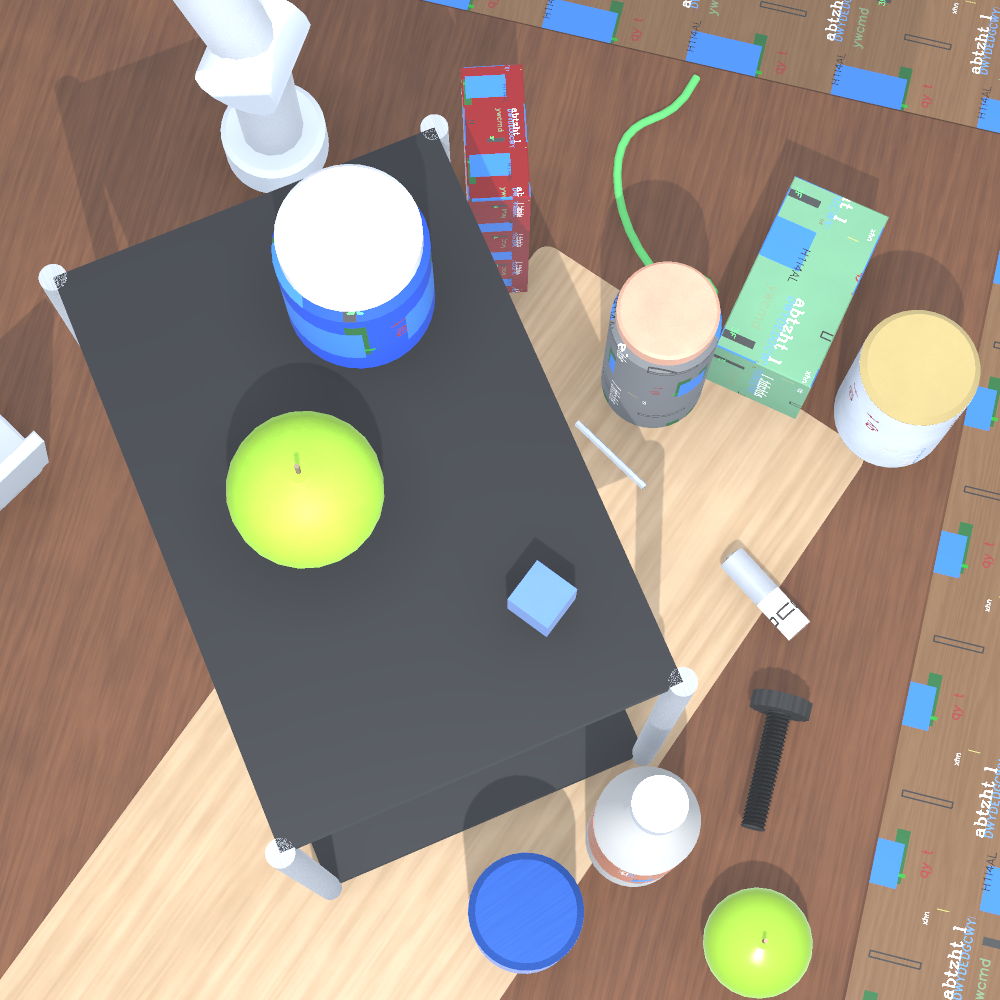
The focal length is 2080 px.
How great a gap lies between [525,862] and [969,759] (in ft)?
3.52

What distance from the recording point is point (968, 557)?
2.20m

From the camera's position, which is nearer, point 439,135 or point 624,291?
point 439,135

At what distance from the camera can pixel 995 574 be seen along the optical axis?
7.195 feet

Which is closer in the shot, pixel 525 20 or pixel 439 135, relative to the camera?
pixel 439 135

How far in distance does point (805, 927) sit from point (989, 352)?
3.729 ft

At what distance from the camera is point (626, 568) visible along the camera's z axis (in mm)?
1041

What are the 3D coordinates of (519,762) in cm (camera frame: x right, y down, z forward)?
(1.2, 16.5, 130.9)

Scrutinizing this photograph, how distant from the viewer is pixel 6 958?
1294mm

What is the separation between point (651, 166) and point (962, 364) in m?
0.27

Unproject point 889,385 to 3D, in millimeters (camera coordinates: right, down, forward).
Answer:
(237, -70, 1266)

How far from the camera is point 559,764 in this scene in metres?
1.31

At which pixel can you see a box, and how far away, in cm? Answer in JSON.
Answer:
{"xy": [498, 165], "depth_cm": 123.6}

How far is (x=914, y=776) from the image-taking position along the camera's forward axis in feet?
7.03

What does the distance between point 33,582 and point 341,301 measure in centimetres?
46.6

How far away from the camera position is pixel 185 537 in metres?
1.04

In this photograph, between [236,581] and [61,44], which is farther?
[61,44]

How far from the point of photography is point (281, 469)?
98.1 centimetres
